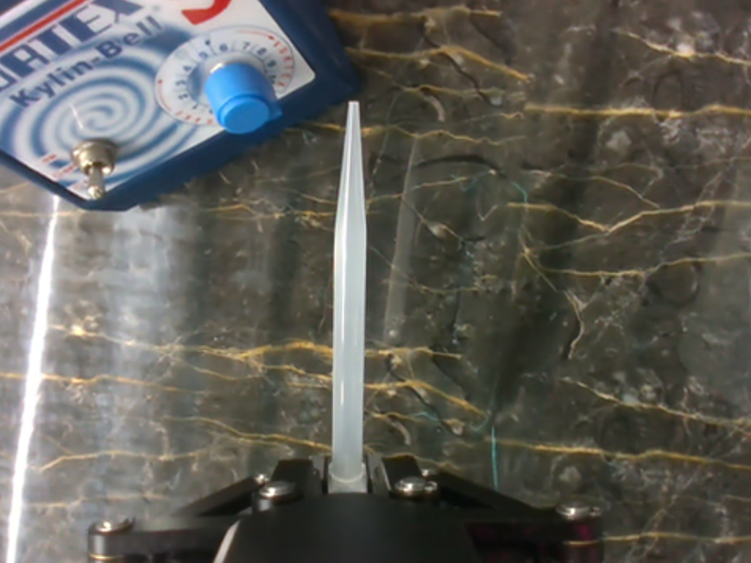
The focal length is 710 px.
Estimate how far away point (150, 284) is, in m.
0.339
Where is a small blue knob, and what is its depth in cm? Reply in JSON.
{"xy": [239, 90], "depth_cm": 23.7}
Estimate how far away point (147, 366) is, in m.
0.345
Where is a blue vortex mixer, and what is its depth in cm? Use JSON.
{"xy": [109, 90], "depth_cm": 23.6}
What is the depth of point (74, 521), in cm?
36.4
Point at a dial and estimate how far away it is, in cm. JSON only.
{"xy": [246, 44], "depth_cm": 23.8}
